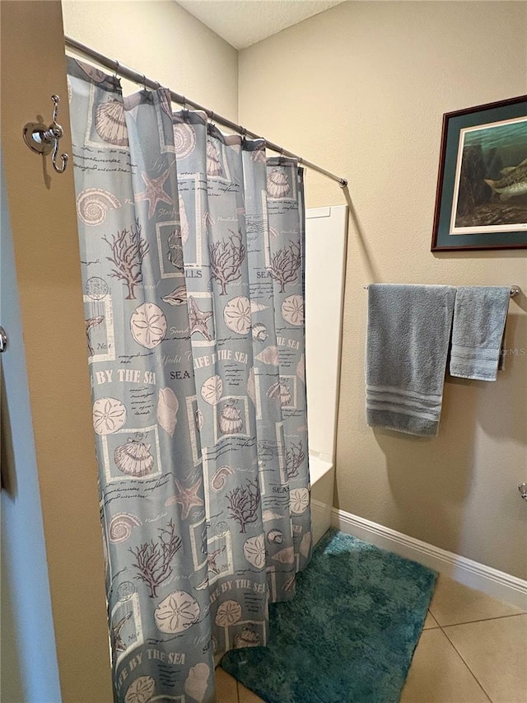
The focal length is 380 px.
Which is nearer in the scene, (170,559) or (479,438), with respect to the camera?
(170,559)

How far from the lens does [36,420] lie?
65cm

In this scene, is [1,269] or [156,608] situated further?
[156,608]

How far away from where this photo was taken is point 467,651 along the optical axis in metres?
1.40

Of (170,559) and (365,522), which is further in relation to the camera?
(365,522)

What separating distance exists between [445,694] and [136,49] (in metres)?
2.61

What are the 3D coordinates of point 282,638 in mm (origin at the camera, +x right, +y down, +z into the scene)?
(73, 1087, 1430)

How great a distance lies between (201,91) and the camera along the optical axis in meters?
1.79

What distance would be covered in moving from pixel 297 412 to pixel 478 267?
0.91m

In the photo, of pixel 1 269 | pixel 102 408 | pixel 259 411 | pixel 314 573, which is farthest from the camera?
pixel 314 573

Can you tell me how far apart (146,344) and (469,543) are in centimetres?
165

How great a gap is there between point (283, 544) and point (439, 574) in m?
0.81

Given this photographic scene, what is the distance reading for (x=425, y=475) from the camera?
1736 mm

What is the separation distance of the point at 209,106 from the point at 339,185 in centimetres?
76

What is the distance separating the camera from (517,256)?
140cm

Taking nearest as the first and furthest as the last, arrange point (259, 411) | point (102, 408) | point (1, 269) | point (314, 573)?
point (1, 269) < point (102, 408) < point (259, 411) < point (314, 573)

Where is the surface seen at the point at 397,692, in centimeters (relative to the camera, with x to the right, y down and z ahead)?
(44, 113, 125)

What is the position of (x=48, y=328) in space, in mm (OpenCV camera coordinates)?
(-371, -40, 650)

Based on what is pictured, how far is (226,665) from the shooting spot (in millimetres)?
1348

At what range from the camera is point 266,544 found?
59.2 inches

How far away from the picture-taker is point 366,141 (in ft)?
5.42

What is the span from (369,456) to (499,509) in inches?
22.3

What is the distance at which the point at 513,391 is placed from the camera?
4.85 feet
